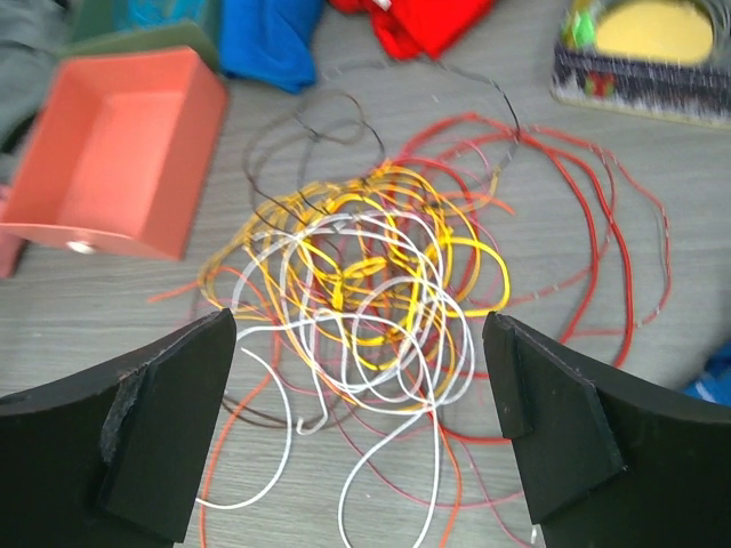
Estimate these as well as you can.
Input: How far is point column 392, row 303 located from point column 619, row 94? Use centimeters. Number only.
Output: 23.0
Input: Tell me which of point column 286, row 21 and point column 619, row 94 is more distant from the lens.
Output: point column 286, row 21
Input: Point column 444, row 31 is how far from the camera? Use centimeters. Number only.
Output: 39.0
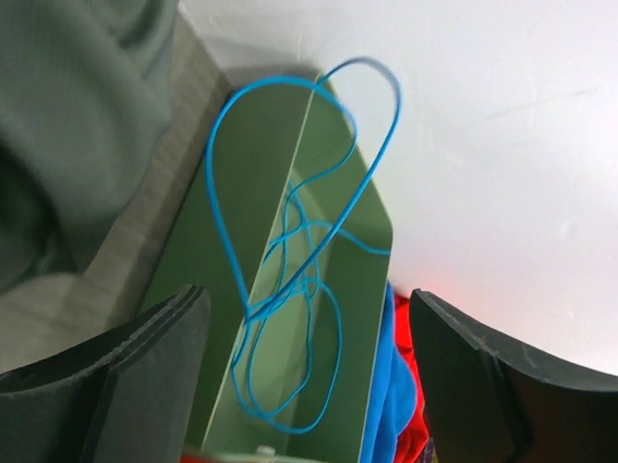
Input: How far is point column 380, row 195 located from point column 12, row 243? Use centimeters. Number only.
Output: 25.6
Input: Tell me which of point column 12, row 243 and point column 380, row 195 is more distant from the lens.
Output: point column 380, row 195
Input: Point column 305, row 32 is how far from the camera? Use centimeters. Number only.
Output: 22.1
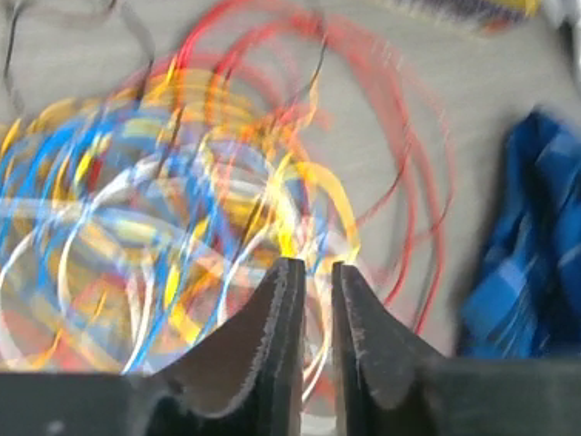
Input: How far is point column 93, row 318 located from point column 231, row 76? Use centimeters. Number only.
Output: 16.1
Input: Tell me which of point column 93, row 318 and point column 231, row 76 is more distant from the lens.
Output: point column 231, row 76
Input: Point column 403, row 85 is how far from the camera? Use centimeters. Number only.
Output: 43.9
